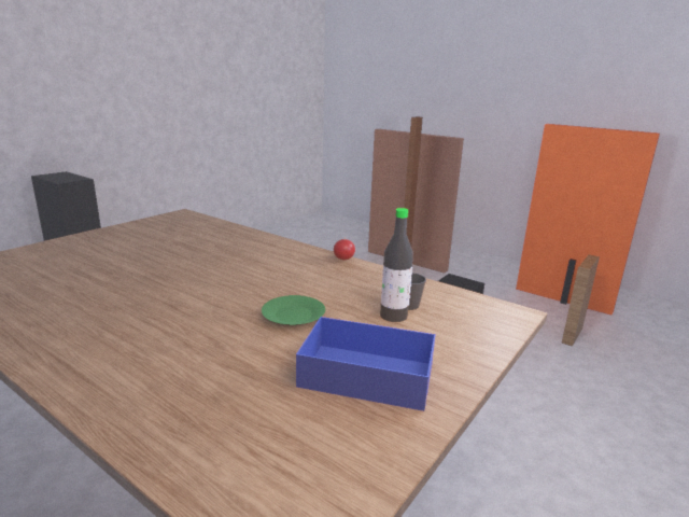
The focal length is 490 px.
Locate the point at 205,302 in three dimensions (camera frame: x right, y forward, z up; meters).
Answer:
(-0.395, 1.377, -0.124)

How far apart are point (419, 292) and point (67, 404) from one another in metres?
0.871

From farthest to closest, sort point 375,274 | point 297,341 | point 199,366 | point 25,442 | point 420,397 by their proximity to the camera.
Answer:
point 25,442
point 375,274
point 297,341
point 199,366
point 420,397

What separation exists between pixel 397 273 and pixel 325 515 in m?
0.648

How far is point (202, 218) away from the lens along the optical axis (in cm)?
213.7

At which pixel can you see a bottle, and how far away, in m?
(396, 273), 1.251 m

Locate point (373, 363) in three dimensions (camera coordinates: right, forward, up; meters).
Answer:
(0.065, 1.109, -0.240)

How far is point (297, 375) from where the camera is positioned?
1.010 meters

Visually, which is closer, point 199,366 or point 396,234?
point 199,366

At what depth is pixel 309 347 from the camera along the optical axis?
42.33 inches

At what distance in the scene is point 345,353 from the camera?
1.143 m

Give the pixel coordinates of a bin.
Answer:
[367, 352]

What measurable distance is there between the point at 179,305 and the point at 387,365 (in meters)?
0.621

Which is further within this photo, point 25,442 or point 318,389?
point 25,442

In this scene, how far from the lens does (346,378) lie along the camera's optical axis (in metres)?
0.983

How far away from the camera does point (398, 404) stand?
0.972 m

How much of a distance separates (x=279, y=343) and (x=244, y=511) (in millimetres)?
485

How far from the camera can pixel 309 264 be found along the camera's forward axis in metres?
1.670

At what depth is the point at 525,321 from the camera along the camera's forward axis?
133.1cm

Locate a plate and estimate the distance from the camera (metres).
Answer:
(293, 309), 1.343 metres
